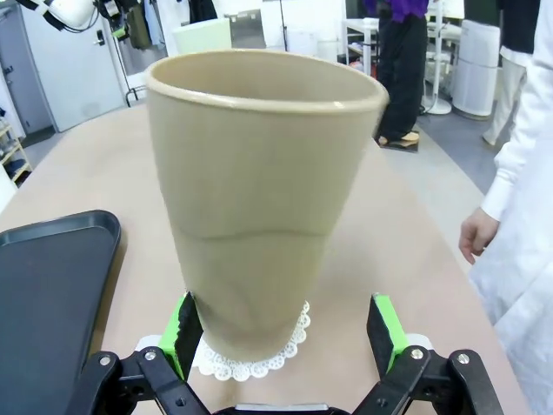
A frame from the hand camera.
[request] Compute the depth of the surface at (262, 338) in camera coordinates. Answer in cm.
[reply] Roughly 14.8 cm.
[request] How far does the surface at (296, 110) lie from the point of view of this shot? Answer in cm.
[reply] The depth is 6.6 cm.
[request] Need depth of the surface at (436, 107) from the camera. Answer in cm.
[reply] About 235.7 cm from the camera.
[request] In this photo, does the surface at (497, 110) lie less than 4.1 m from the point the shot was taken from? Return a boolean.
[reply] true
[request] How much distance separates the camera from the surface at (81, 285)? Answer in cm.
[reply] That's 23.8 cm.
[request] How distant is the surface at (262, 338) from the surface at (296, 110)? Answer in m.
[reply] About 0.119 m.
